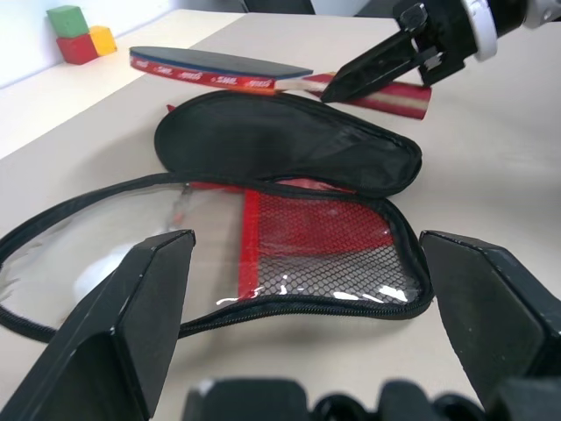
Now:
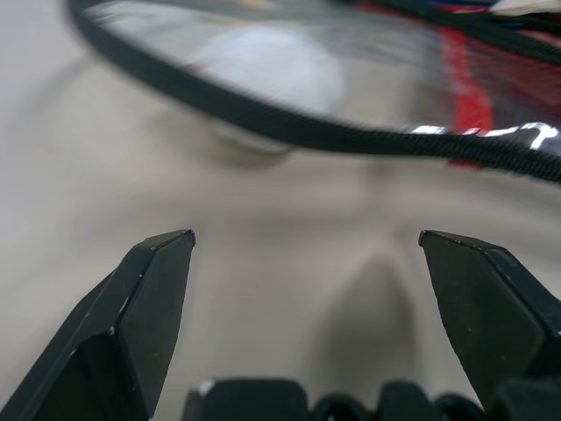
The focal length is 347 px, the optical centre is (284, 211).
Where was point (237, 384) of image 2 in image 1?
on the gripper
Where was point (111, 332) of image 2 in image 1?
on the gripper
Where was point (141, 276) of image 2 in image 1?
on the gripper
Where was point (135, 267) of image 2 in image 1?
on the gripper
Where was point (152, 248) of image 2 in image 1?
on the gripper
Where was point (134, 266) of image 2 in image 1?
on the gripper
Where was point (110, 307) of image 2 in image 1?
on the gripper
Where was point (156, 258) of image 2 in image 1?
on the gripper
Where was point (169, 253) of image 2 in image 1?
on the gripper
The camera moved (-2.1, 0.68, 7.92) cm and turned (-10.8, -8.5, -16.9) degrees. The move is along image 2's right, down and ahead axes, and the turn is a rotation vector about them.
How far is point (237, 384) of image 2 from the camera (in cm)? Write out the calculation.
Same point in image 1: it moves with the camera, so can't triangulate
Depth by eye ≈ 5.5 cm
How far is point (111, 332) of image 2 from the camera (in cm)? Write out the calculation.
Same point in image 1: it moves with the camera, so can't triangulate
Depth by eye ≈ 5.7 cm
